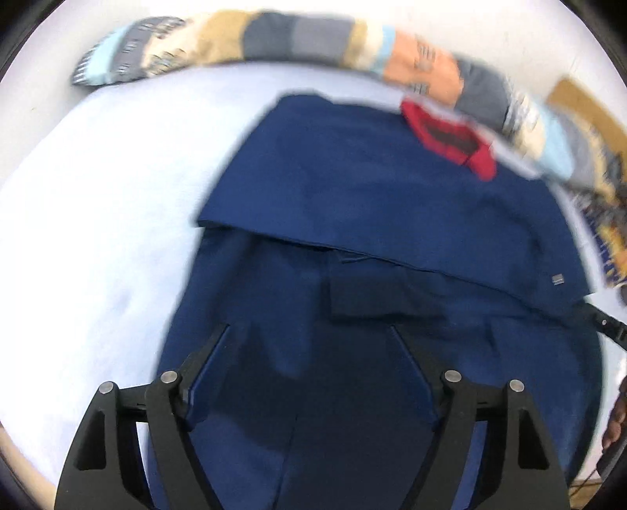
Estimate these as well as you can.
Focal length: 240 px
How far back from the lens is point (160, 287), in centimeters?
16.1 centimeters.
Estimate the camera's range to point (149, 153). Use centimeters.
23.0 centimeters.
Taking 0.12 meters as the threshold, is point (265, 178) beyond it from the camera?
Yes.
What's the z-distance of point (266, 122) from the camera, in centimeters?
24.0 centimeters.
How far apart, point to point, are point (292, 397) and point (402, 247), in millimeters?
139 millimeters.
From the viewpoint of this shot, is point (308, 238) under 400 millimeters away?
Yes.
